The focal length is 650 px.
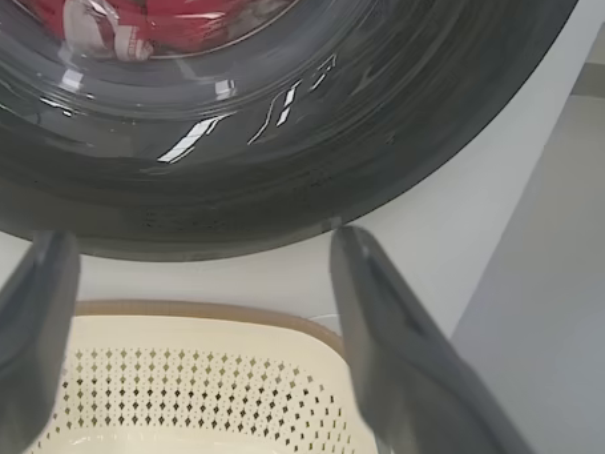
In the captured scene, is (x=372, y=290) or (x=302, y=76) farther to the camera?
(x=302, y=76)

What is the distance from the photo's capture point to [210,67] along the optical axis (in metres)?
0.46

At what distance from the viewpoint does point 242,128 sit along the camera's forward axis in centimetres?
42.3

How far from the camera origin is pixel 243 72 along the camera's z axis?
450 mm

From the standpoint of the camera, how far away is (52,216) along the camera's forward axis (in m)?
0.43

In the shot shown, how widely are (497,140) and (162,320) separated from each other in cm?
30.0

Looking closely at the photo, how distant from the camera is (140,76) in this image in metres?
0.46

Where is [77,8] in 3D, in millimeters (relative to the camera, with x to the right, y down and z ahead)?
(-168, -164, 460)

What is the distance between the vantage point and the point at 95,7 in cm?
46.4

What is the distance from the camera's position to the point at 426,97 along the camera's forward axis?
39.7cm

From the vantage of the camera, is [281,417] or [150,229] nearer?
[150,229]

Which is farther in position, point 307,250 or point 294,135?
point 307,250

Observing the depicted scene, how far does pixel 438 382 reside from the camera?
0.242 ft

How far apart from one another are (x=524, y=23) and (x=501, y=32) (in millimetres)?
12

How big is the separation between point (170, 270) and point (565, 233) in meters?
0.70

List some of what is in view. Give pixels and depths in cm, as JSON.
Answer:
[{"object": "bright red clothes", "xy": [149, 9], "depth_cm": 47.7}]

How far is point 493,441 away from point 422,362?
0.01 metres

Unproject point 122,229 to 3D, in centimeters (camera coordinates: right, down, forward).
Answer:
(-12.5, 0.3, 43.9)
